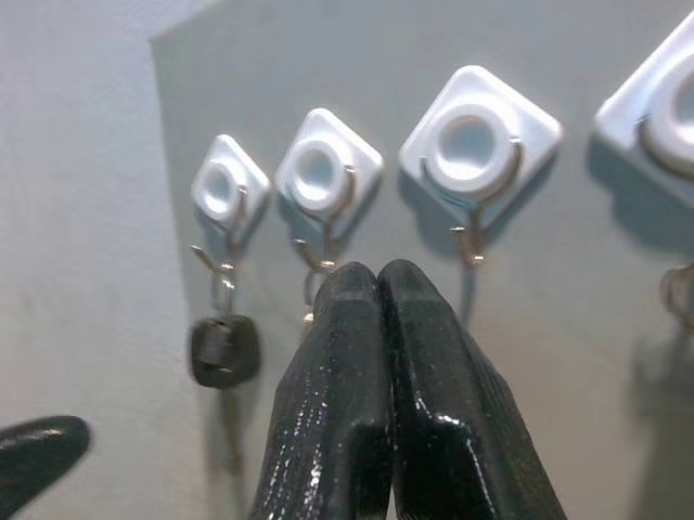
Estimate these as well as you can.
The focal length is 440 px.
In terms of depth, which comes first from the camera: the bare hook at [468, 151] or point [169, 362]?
The bare hook at [468, 151] is closer.
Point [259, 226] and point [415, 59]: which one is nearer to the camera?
The nearer one is point [415, 59].
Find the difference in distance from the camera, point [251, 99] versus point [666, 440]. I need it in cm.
My estimate is 8.1 centimeters.
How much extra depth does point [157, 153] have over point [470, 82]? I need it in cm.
It's 12.5 centimeters farther away.
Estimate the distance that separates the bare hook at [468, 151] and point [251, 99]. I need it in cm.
Roughly 11.2 centimeters.
